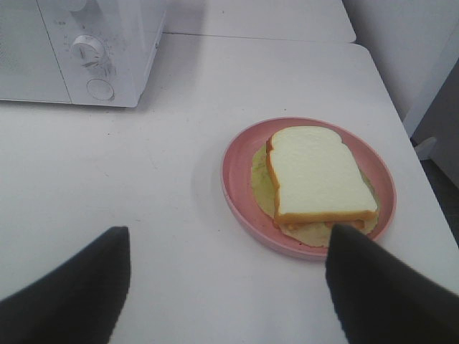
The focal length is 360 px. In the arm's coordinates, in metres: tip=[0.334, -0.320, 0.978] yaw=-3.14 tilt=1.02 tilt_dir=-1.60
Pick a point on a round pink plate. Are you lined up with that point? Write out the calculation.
Round pink plate: pixel (237, 186)
Spot straight below the gripper: below the image
Error right in the image ~ 0.030 m
Error up in the image ~ 0.194 m
Image right, in the arm's axes = (cos(yaw), sin(yaw)) = (cos(-3.14), sin(-3.14)) = (-1.000, -0.002)
Image up, in the arm's axes = (-sin(yaw), cos(yaw)) = (0.002, -1.000)
Move = error right * image right + error up * image up = 0.030 * (-1.000, -0.002) + 0.194 * (0.002, -1.000) = (-0.030, -0.194) m
Goal = tip + move = (0.334, -0.320) + (-0.030, -0.194) = (0.304, -0.514) m
Distance to move = sqrt((-0.030)**2 + (-0.194)**2) = 0.196 m
Lined up (within 0.02 m)? 0.196 >= 0.02, so no
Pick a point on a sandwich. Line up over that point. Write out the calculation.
Sandwich: pixel (315, 180)
Spot straight below the gripper: below the image
Error right in the image ~ 0.117 m
Error up in the image ~ 0.181 m
Image right, in the arm's axes = (cos(yaw), sin(yaw)) = (cos(-3.14), sin(-3.14)) = (-1.000, -0.002)
Image up, in the arm's axes = (-sin(yaw), cos(yaw)) = (0.002, -1.000)
Move = error right * image right + error up * image up = 0.117 * (-1.000, -0.002) + 0.181 * (0.002, -1.000) = (-0.117, -0.181) m
Goal = tip + move = (0.334, -0.320) + (-0.117, -0.181) = (0.217, -0.501) m
Distance to move = sqrt((-0.117)**2 + (-0.181)**2) = 0.216 m
Lined up before the move (within 0.02 m)? 0.216 >= 0.02, so no
